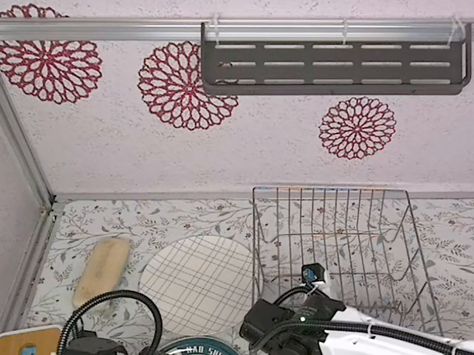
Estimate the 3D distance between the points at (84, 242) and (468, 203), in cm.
89.2
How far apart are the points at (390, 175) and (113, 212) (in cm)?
66.4
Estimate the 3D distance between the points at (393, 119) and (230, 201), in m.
0.415
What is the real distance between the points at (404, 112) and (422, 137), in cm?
8.9
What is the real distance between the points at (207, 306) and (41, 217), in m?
0.523
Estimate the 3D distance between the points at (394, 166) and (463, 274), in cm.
30.3
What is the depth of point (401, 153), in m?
1.202
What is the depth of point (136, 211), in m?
1.210
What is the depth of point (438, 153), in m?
1.206
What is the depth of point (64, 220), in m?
1.191
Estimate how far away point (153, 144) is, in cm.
116.1
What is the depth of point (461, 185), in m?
1.277
